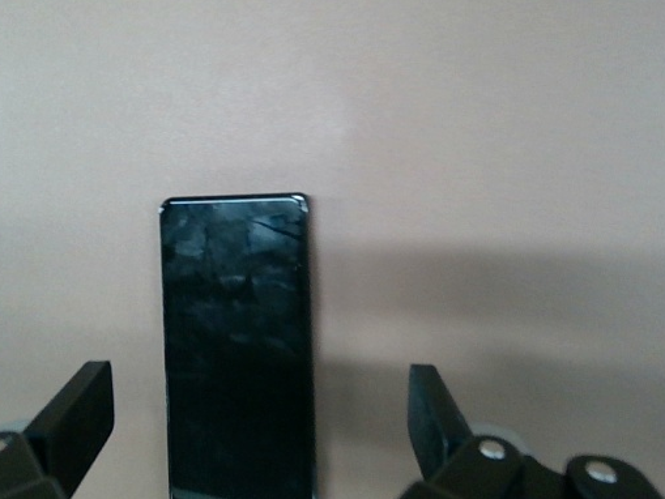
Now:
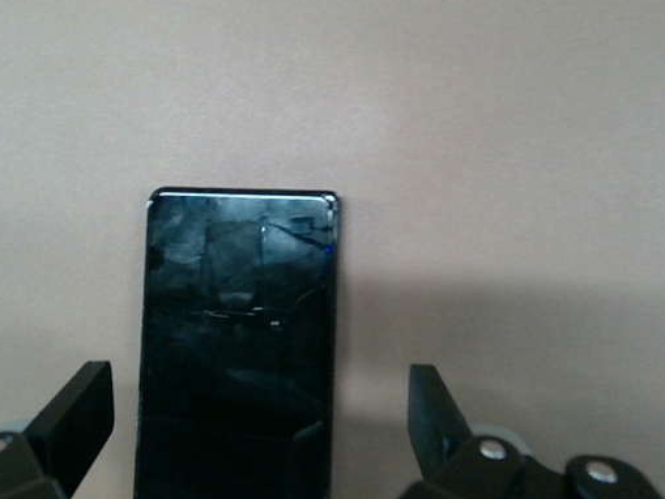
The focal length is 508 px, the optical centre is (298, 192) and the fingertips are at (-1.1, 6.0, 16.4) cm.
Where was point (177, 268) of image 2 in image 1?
[185, 260]
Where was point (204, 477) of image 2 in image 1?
[219, 416]
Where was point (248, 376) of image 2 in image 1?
[246, 339]
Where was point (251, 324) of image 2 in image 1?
[245, 300]
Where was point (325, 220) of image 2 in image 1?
[296, 215]
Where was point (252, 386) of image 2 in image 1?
[250, 346]
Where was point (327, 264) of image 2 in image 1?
[300, 250]
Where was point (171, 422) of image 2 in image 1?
[191, 377]
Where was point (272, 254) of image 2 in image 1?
[257, 244]
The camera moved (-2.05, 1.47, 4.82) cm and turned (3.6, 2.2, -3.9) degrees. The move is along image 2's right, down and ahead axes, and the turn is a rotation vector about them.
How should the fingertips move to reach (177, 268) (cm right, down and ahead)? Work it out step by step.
Match in image 1: (185, 260)
Lens distortion: small
Corrected for the turn = (185, 260) rotated by (-3.6, -2.2, 3.9) degrees = (158, 285)
Shift in x = 158 - 177 = -19 px
Pixels from centre = 158 - 298 = -140 px
Depth = (focal length × move right - pixels from centre × move ahead) / shift = (508 × (-2.05) - (-140) × 4.82) / (-19) = (-1041.4 - (-674.8)) / (-19) = -366.6 / (-19) = 19.3 cm
Right of the camera = (x - centre x) × depth / focal length = (177 - 298) × 19.3 / 508 = -4.6 cm
Down from the camera = (y - centre y) × depth / focal length = (268 - 192) × 19.3 / 508 = 2.9 cm
From the fingertips = (right, down, depth) - fingertips = (-4.6, 2.9, 19.3) - (-1.1, 6.0, 16.4) = (-3.5, -3.1, 2.9) cm
Between the fingers? no
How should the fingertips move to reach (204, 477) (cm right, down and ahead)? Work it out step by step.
Match in image 1: (219, 416)
Lens distortion: small
Corrected for the turn = (219, 416) rotated by (-3.6, -2.2, 3.9) degrees = (179, 450)
Shift in y = 450 - 477 = -27 px
Pixels from centre = 450 - 192 = 258 px
Depth = (focal length × move down - pixels from centre × move ahead) / shift = (508 × 1.47 - 258 × 4.82) / (-27) = (746.76 - 1243.56) / (-27) = -496.8 / (-27) = 18.4 cm
Right of the camera = (x - centre x) × depth / focal length = (204 - 298) × 18.4 / 508 = -3.4 cm
Down from the camera = (y - centre y) × depth / focal length = (477 - 192) × 18.4 / 508 = 10.3 cm
From the fingertips = (right, down, depth) - fingertips = (-3.4, 10.3, 18.4) - (-1.1, 6.0, 16.4) = (-2.3, 4.3, 2.0) cm
Between the fingers? no
